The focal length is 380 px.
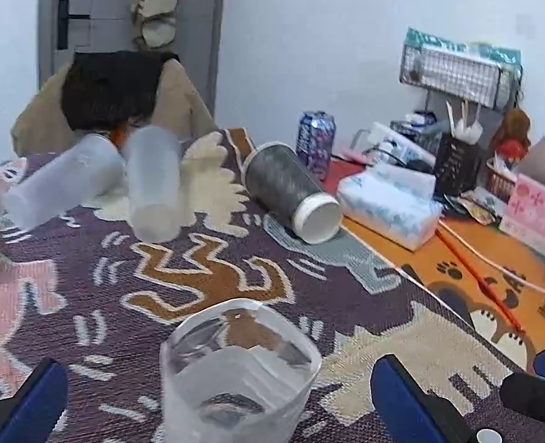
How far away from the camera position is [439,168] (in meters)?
0.731

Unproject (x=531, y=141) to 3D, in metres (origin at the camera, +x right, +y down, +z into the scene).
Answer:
(0.582, -0.186, 0.695)

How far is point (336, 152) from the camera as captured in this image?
31.99 inches

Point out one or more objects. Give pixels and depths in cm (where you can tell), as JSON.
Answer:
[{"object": "clear plastic cup", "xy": [237, 402]}, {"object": "tissue box", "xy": [392, 213], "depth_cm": 49.4}, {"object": "dark paper cup", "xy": [293, 194], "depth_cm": 44.4}, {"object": "patterned mat", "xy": [106, 303], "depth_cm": 30.7}]

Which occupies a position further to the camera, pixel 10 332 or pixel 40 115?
pixel 40 115

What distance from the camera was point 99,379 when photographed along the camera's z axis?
23.5 centimetres

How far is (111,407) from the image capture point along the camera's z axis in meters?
0.216

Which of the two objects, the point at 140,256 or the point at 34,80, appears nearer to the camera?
the point at 140,256

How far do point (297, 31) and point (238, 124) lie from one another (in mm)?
585

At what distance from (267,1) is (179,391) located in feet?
5.333

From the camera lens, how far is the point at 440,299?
406 millimetres

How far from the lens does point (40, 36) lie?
50.32 inches

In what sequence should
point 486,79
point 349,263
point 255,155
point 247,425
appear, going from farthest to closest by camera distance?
point 486,79 → point 255,155 → point 349,263 → point 247,425

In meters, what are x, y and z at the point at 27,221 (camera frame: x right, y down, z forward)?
(-0.284, -0.005, 0.382)

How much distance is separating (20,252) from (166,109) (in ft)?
2.143

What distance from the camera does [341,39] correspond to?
1165 millimetres

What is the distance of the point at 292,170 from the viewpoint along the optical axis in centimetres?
47.2

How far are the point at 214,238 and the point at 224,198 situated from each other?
114 millimetres
